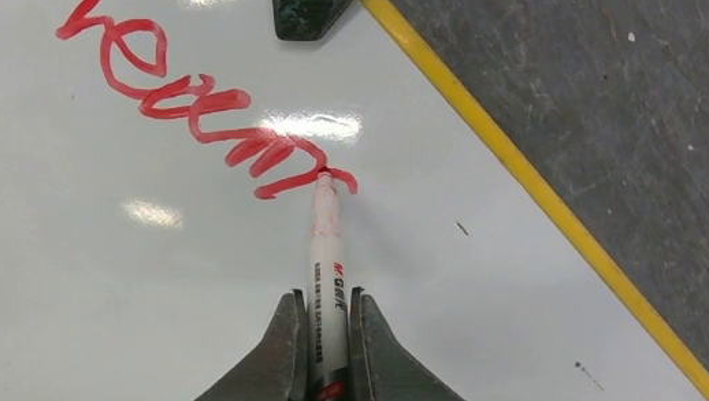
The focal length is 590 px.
Say which is more distant from the camera: the white marker at pixel (x=326, y=266) or the board at pixel (x=37, y=278). the board
Say which is more distant from the camera: the surface at (x=676, y=111) or the surface at (x=252, y=255). the surface at (x=676, y=111)
Say which is more distant from the camera: the surface at (x=222, y=226) or the surface at (x=479, y=18). the surface at (x=479, y=18)
Say which is more distant from the camera: the surface at (x=426, y=88) or the surface at (x=44, y=159). the surface at (x=44, y=159)
Give the 3D distance separating the board at pixel (x=37, y=278) and the surface at (x=44, y=159). 4.8 centimeters
Less than 40 centimeters from the camera: is that where the surface at (x=15, y=7) is? Answer yes or no. yes
